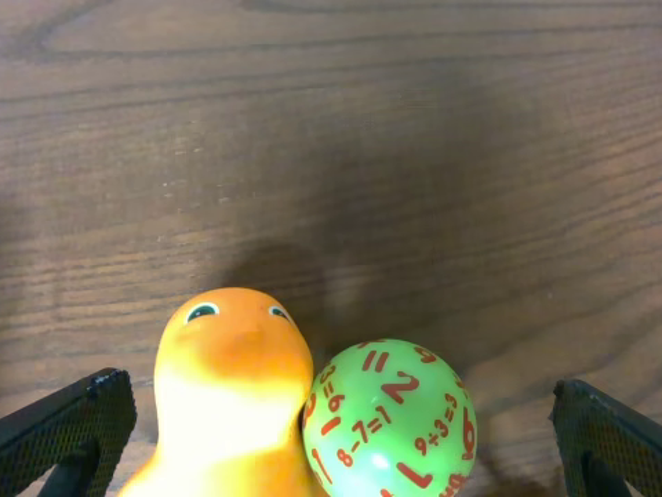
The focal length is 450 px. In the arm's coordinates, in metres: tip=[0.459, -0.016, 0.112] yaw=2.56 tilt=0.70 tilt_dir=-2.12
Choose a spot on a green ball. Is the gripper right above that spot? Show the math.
Green ball: pixel (390, 435)
Where the gripper would land: (345, 395)
Error right in the image ~ 0.015 m
Error up in the image ~ -0.013 m
Image right, in the arm's axes = (cos(yaw), sin(yaw)) = (cos(2.56), sin(2.56)) = (-0.836, 0.549)
Image up, in the arm's axes = (-sin(yaw), cos(yaw)) = (-0.549, -0.836)
Move = error right * image right + error up * image up = 0.015 * (-0.836, 0.549) + (-0.013) * (-0.549, -0.836) = (-0.005, 0.019) m
New position = tip + move = (0.459, -0.016) + (-0.005, 0.019) = (0.454, 0.003) m
Distance to move = sqrt((-0.005)**2 + 0.019**2) = 0.01965 m
Lined up (within 0.02 m)? 0.01965 < 0.02, so yes
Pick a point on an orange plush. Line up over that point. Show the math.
Orange plush: pixel (235, 363)
Where the gripper would land: (345, 395)
Error right in the image ~ -0.038 m
Error up in the image ~ 0.010 m
Image right, in the arm's axes = (cos(yaw), sin(yaw)) = (cos(2.56), sin(2.56)) = (-0.836, 0.549)
Image up, in the arm's axes = (-sin(yaw), cos(yaw)) = (-0.549, -0.836)
Move = error right * image right + error up * image up = -0.038 * (-0.836, 0.549) + 0.010 * (-0.549, -0.836) = (0.026, -0.029) m
New position = tip + move = (0.459, -0.016) + (0.026, -0.029) = (0.485, -0.045) m
Distance to move = sqrt(0.026**2 + (-0.029)**2) = 0.039 m
Already lined up (within 0.02 m)? 0.039 >= 0.02, so no
